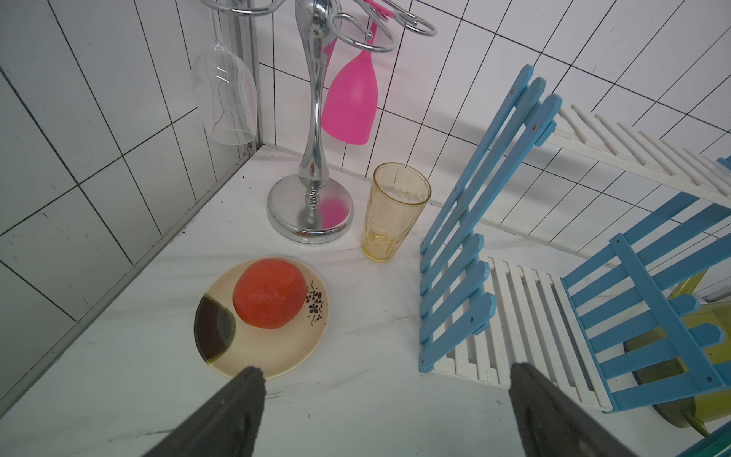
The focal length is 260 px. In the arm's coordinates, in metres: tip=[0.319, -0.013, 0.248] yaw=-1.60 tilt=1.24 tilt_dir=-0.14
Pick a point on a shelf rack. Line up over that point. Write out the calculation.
Shelf rack: pixel (502, 138)
Going straight down, the gripper lands at: (307, 445)
Offset right in the image: about 0.141 m
Offset up in the image: about 0.225 m
Image right, in the arm's axes = (cos(yaw), sin(yaw)) = (cos(-1.60), sin(-1.60)) = (-0.029, -1.000)
Image up, in the arm's axes = (-sin(yaw), cos(yaw)) = (1.000, -0.029)
Move = offset right * image right + offset up * image up = 0.141 * (-0.029, -1.000) + 0.225 * (1.000, -0.029) = (0.221, -0.148) m
Target = tip + move = (0.319, -0.013) + (0.221, -0.148) = (0.540, -0.161) m
Distance to move = sqrt(0.221^2 + (-0.148)^2) = 0.266 m
Already lined up (within 0.02 m)? 0.266 >= 0.02, so no
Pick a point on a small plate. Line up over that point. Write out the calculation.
Small plate: pixel (276, 352)
Going straight down, the gripper lands at: (307, 445)
Offset right in the image: about -0.049 m
Offset up in the image: about 0.080 m
Image right, in the arm's axes = (cos(yaw), sin(yaw)) = (cos(-1.60), sin(-1.60)) = (-0.029, -1.000)
Image up, in the arm's axes = (-sin(yaw), cos(yaw)) = (1.000, -0.029)
Move = offset right * image right + offset up * image up = -0.049 * (-0.029, -1.000) + 0.080 * (1.000, -0.029) = (0.081, 0.047) m
Target = tip + move = (0.319, -0.013) + (0.081, 0.047) = (0.400, 0.034) m
Distance to move = sqrt(0.081^2 + 0.047^2) = 0.094 m
Already lined up (within 0.02 m)? 0.094 >= 0.02, so no
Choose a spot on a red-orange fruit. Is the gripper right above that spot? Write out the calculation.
Red-orange fruit: pixel (269, 292)
Going straight down, the gripper lands at: (307, 445)
Offset right in the image: about -0.068 m
Offset up in the image: about 0.117 m
Image right, in the arm's axes = (cos(yaw), sin(yaw)) = (cos(-1.60), sin(-1.60)) = (-0.029, -1.000)
Image up, in the arm's axes = (-sin(yaw), cos(yaw)) = (1.000, -0.029)
Move = offset right * image right + offset up * image up = -0.068 * (-0.029, -1.000) + 0.117 * (1.000, -0.029) = (0.119, 0.065) m
Target = tip + move = (0.319, -0.013) + (0.119, 0.065) = (0.438, 0.052) m
Distance to move = sqrt(0.119^2 + 0.065^2) = 0.136 m
Lined up (within 0.02 m)? 0.136 >= 0.02, so no
